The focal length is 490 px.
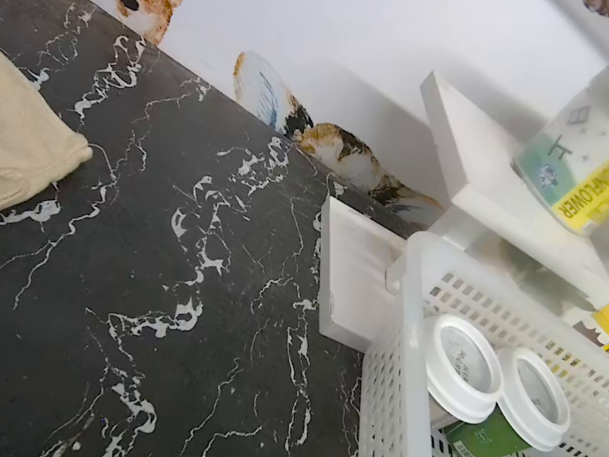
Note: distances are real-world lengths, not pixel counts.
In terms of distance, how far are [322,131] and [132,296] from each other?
0.309m

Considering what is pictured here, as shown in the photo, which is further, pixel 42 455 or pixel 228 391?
pixel 228 391

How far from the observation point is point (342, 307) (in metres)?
0.395

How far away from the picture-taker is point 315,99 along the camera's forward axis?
0.537 meters

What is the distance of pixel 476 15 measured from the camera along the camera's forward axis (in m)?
0.468

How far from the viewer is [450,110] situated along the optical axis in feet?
1.190

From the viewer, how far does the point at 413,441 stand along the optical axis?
9.02 inches

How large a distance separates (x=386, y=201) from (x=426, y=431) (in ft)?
1.249

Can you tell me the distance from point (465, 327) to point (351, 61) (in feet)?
0.943

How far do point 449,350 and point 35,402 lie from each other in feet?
0.810

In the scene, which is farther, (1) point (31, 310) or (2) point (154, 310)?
(2) point (154, 310)

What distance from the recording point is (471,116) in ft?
1.269

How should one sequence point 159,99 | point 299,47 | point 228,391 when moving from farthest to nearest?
point 299,47 > point 159,99 > point 228,391

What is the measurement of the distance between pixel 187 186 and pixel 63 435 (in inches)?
8.04

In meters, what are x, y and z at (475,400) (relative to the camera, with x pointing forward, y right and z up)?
(0.299, 0.108, -0.102)

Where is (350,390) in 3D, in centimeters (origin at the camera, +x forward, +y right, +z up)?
(36.2, 3.6, -11.5)

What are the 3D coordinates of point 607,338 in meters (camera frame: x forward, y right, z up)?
(0.472, 0.306, -0.104)

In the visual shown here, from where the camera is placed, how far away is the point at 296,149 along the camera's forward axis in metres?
0.534

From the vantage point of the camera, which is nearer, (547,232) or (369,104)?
(547,232)

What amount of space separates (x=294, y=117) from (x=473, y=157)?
10.39 inches

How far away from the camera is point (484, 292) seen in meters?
0.361

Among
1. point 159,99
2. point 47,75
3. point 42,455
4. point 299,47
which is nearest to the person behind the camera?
point 42,455

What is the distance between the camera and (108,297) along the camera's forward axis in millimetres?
301
